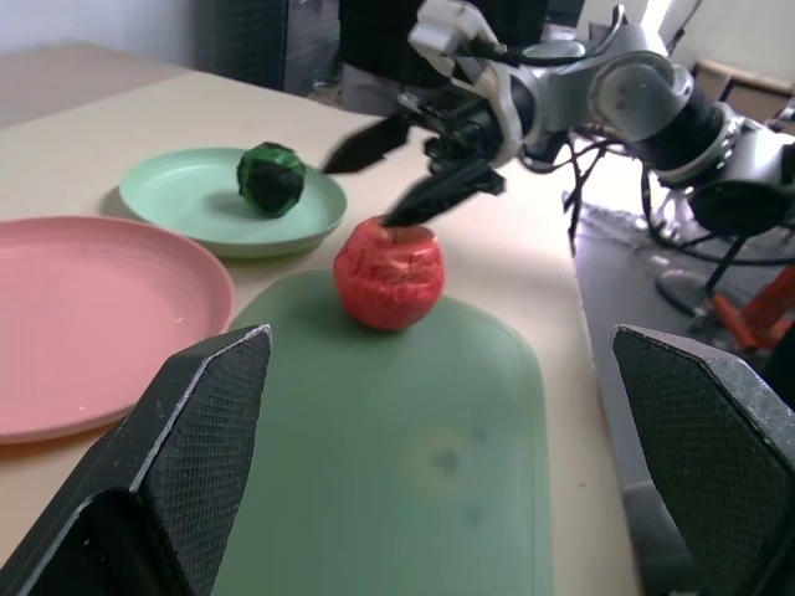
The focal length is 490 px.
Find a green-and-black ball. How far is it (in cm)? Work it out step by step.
Location: (271, 176)
Opposite edges: (245, 152), (296, 203)
Size in the image = √((296 − 245)² + (203 − 152)²) = 72 px
Real size ≈ 5.9 cm
Depth = focal length × real size ÷ size in the image = 490 × 5.9 ÷ 72 = 40.2 cm
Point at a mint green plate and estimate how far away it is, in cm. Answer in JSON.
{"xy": [186, 205], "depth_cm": 42.3}
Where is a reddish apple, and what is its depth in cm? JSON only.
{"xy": [388, 273], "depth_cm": 30.4}
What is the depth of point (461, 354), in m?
0.34
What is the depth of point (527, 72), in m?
0.33
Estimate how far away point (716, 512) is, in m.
0.07
